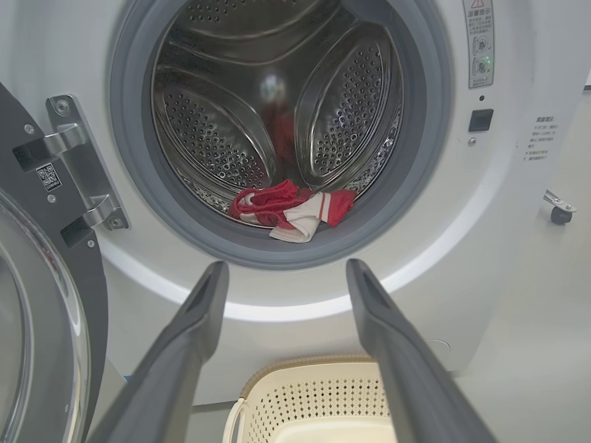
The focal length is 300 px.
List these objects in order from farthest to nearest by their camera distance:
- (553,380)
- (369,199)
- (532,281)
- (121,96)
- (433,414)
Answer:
(532,281)
(553,380)
(369,199)
(121,96)
(433,414)

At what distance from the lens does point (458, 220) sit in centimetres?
35.2

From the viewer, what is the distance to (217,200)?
0.438m

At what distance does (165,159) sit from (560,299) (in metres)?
0.838

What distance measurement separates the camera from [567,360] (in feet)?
1.802

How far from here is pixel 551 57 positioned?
0.835ft

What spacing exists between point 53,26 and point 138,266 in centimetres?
24.1

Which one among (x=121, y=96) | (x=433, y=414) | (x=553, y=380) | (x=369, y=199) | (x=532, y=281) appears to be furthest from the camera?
(x=532, y=281)

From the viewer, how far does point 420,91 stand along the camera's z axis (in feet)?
0.920

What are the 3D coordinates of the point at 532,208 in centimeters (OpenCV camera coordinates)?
(26.2, -1.4, 34.0)

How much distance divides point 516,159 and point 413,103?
11.8cm

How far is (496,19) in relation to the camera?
24.7cm

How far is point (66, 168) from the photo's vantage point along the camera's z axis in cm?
23.8

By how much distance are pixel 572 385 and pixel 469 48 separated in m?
0.584

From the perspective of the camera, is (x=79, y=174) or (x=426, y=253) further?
(x=426, y=253)

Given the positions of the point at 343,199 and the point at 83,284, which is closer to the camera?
the point at 83,284

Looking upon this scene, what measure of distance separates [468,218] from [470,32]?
18.7 centimetres

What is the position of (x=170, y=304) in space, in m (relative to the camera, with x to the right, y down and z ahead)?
(-0.151, 0.101, 0.360)

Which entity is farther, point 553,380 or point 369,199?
point 553,380

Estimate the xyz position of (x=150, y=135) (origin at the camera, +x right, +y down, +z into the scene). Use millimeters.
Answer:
(-138, -82, 281)

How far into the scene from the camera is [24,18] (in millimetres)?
205

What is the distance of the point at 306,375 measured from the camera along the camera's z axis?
431 millimetres

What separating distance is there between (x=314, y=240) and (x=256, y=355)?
0.190 meters
